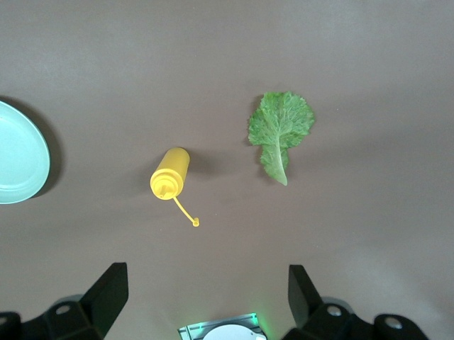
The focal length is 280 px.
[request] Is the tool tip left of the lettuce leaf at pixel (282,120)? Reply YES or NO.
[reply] YES
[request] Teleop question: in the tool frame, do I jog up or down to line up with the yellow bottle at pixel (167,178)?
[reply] up
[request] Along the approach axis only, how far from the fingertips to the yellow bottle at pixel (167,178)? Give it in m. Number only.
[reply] 0.227
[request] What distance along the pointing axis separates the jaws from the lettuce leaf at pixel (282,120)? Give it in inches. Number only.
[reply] 13.7
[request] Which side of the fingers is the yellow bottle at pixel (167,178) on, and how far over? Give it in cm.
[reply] 7.3 left
